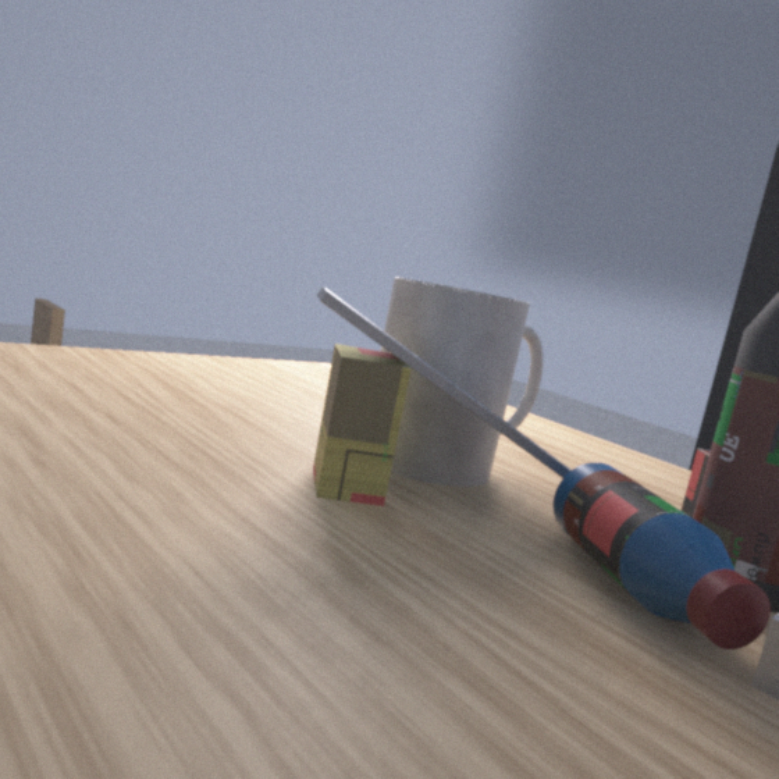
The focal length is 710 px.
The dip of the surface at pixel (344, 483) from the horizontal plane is 90 deg.
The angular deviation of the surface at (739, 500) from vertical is 0 deg.
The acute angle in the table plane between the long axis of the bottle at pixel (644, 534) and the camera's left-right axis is 79 deg.
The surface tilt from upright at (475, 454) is 1 deg.
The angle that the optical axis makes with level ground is 10 deg.
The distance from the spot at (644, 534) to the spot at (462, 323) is 18.4 cm.
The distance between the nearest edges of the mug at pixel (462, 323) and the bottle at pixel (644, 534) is 7.9 cm.
